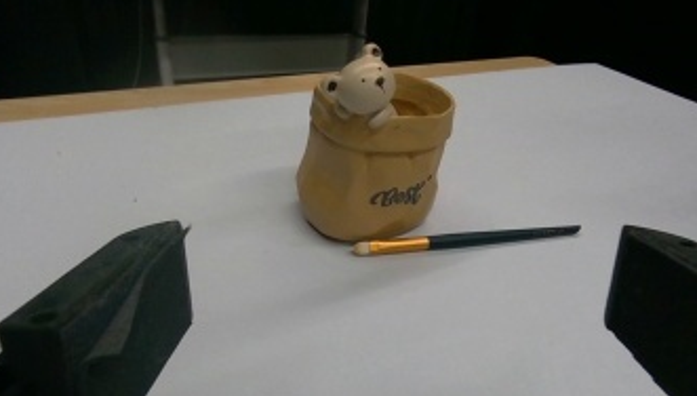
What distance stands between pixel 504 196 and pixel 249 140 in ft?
0.635

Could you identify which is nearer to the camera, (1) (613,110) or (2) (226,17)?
(1) (613,110)

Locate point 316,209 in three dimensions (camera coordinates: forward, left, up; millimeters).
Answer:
(254, 17, -7)

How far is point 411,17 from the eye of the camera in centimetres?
205.2

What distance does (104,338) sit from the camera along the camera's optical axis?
0.206ft

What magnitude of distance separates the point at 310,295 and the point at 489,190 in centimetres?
16.7

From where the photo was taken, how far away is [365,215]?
0.246m

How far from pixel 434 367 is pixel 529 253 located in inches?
4.33

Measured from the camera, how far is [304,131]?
1.231 ft

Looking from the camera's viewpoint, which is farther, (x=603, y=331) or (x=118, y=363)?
(x=603, y=331)

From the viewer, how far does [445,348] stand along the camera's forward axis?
203mm

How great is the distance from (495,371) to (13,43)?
1733mm

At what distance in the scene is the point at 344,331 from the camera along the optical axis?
20.6 centimetres

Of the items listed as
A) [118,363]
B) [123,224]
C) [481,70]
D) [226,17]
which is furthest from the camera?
[226,17]

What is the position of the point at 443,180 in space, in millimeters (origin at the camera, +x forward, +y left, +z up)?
(332, -69, 13)

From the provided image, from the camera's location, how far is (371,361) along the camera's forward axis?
19.4 cm

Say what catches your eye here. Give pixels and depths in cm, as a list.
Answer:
- thin black brush (464, 241): 26.8 cm
- tan pouch-shaped cup (375, 156): 23.0 cm

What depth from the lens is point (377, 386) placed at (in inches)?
7.22
